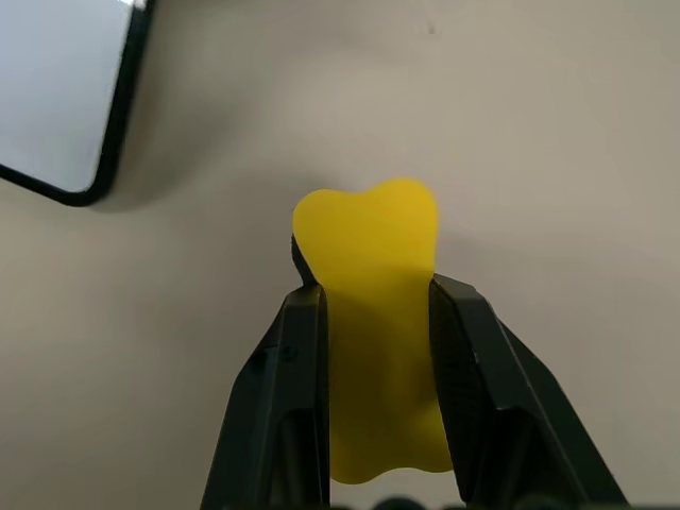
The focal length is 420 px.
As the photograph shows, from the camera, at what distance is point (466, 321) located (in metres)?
0.072

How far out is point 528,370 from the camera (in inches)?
2.58

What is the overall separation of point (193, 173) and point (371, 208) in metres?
0.065

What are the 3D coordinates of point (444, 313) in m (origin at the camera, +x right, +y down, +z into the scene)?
(0.021, 0.012, 0.082)

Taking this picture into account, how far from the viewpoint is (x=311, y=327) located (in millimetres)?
72

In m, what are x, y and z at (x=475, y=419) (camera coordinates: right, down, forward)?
(0.022, 0.026, 0.066)

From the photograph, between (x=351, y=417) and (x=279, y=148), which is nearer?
(x=351, y=417)

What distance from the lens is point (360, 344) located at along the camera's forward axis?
0.297ft

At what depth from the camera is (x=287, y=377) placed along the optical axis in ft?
0.211

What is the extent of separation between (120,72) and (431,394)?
0.378ft

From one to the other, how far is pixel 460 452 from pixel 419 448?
1.9 centimetres

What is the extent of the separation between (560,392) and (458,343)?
0.056 feet

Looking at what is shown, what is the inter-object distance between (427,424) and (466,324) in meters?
0.030

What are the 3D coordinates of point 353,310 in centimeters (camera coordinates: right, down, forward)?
(0.4, 1.2, 9.2)

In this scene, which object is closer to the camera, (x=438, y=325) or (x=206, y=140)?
(x=438, y=325)

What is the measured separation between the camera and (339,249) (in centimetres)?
9.4

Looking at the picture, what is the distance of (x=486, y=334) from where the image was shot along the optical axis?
2.76 inches

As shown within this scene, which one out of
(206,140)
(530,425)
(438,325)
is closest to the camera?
(530,425)

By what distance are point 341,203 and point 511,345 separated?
0.156 feet

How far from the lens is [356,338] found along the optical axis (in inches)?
3.57

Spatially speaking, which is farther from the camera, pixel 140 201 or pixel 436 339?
pixel 140 201

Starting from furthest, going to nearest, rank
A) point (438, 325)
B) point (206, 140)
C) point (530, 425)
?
point (206, 140)
point (438, 325)
point (530, 425)

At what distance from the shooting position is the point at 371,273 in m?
0.093
